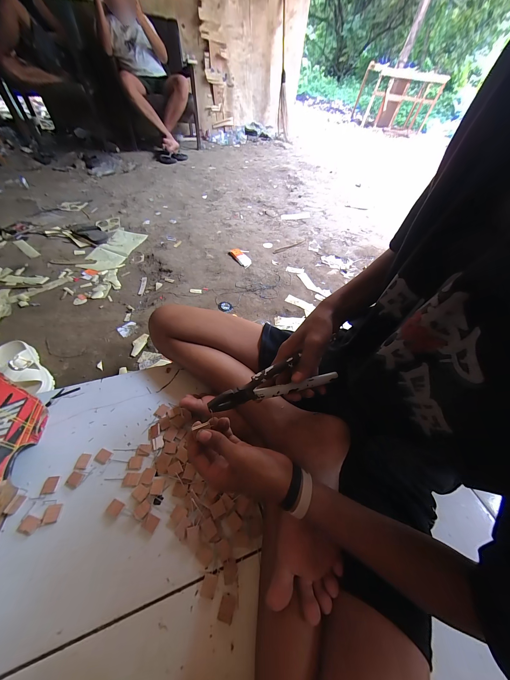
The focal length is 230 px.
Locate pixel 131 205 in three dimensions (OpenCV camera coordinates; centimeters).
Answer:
(-75.2, -81.8, 138.9)

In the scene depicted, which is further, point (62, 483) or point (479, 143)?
point (62, 483)

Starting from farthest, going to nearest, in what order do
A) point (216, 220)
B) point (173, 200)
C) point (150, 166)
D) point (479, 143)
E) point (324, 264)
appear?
point (150, 166), point (173, 200), point (216, 220), point (324, 264), point (479, 143)

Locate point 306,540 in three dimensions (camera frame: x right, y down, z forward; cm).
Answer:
(6.8, 26.6, 30.4)

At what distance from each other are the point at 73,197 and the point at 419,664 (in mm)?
2229

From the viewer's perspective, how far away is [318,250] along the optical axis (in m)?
1.124

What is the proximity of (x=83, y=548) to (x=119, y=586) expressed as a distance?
0.257 ft

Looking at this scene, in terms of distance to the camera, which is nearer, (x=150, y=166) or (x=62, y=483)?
(x=62, y=483)

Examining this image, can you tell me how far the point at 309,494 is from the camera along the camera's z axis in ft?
0.906

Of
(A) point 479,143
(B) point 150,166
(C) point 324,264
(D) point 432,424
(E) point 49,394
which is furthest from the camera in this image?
(B) point 150,166

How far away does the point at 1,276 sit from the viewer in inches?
37.66

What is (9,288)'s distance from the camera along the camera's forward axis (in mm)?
906

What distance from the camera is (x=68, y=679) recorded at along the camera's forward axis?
27.0cm

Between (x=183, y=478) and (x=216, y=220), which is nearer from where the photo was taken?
(x=183, y=478)

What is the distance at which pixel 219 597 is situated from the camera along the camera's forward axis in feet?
1.053

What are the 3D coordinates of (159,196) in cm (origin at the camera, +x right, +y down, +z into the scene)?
(-62.2, -93.3, 148.1)

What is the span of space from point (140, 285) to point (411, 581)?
1.100 metres

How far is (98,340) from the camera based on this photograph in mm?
734

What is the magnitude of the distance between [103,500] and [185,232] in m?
1.151

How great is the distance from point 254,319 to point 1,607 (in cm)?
75.1

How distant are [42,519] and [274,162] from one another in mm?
2550

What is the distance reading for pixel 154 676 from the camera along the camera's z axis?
276mm

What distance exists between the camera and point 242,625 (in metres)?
0.307
